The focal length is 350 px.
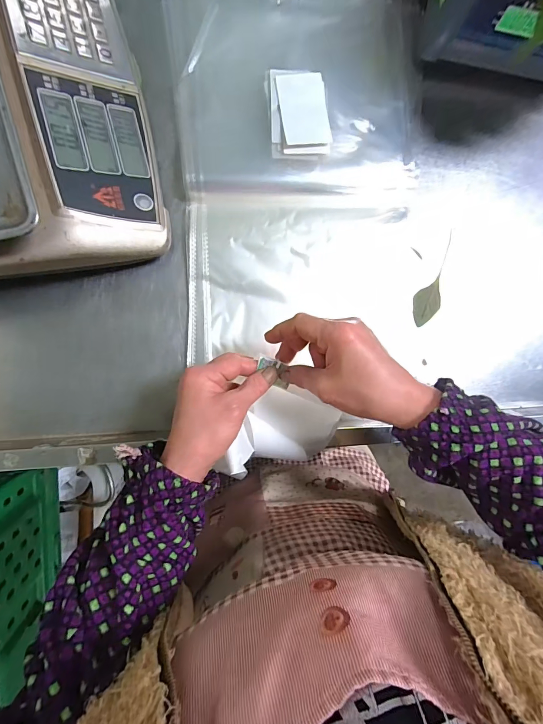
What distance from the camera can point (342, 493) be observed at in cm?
48.0

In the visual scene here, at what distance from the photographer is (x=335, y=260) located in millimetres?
424

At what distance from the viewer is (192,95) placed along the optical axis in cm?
39.7

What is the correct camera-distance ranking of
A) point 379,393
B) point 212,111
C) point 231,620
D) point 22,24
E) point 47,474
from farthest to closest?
point 47,474 → point 212,111 → point 22,24 → point 379,393 → point 231,620

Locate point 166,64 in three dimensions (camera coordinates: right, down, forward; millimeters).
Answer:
(-123, -347, 404)

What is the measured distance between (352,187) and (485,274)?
215mm

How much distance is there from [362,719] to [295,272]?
377 mm

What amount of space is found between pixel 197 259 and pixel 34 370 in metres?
0.225

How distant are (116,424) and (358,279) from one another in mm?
338

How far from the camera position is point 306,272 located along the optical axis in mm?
419

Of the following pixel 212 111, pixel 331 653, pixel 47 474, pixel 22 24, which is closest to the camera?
pixel 331 653

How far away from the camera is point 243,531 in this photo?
0.389m

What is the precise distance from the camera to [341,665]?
16.4 cm

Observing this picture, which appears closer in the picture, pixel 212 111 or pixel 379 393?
pixel 379 393

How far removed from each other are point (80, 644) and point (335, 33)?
0.642 metres

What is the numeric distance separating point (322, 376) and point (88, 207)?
0.274 metres

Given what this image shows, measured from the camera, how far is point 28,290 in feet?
1.251

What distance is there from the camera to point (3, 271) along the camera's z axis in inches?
12.93

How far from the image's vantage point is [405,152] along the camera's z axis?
1.426ft

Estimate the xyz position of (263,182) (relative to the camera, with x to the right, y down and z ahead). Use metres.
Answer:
(-0.009, -0.210, 0.406)

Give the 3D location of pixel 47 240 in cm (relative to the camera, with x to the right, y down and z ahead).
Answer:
(-20.5, -11.1, 31.7)

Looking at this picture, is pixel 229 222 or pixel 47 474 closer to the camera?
pixel 229 222
